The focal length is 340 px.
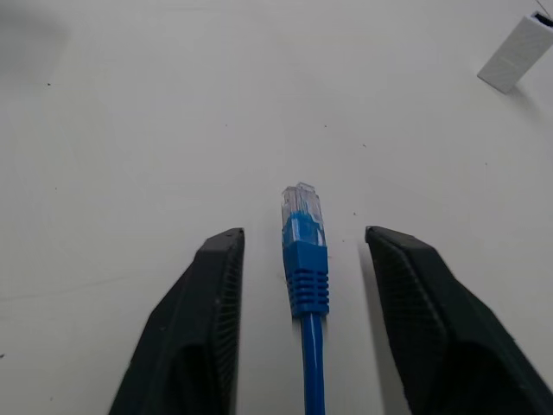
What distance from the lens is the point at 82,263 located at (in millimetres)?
93

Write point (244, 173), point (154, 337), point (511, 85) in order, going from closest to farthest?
point (154, 337) → point (244, 173) → point (511, 85)

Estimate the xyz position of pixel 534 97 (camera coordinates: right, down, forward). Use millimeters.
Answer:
(162, -68, 208)

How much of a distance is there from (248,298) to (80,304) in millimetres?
43

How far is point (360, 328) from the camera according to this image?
0.317ft

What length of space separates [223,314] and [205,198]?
52 mm

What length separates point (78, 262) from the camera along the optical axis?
9.3cm

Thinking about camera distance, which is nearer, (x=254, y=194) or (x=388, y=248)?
(x=388, y=248)

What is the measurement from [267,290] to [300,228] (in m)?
0.020

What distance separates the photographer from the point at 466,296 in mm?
64

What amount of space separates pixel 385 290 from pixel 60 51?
0.502ft

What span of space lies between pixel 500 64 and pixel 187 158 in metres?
0.189

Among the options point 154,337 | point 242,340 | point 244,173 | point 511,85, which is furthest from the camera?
point 511,85

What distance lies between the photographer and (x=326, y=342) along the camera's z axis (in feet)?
0.304

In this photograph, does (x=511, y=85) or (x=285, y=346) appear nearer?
(x=285, y=346)

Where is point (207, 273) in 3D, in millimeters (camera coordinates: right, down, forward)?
(-14, 14, 72)

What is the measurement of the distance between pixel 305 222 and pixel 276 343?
3.4cm

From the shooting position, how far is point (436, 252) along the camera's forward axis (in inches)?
2.97

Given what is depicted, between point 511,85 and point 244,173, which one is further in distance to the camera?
point 511,85

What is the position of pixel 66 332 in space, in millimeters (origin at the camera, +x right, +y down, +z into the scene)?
(-51, 31, 83)

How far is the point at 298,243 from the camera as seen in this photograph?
0.094m

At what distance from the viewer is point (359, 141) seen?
14.3cm

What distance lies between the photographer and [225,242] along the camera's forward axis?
0.289 feet
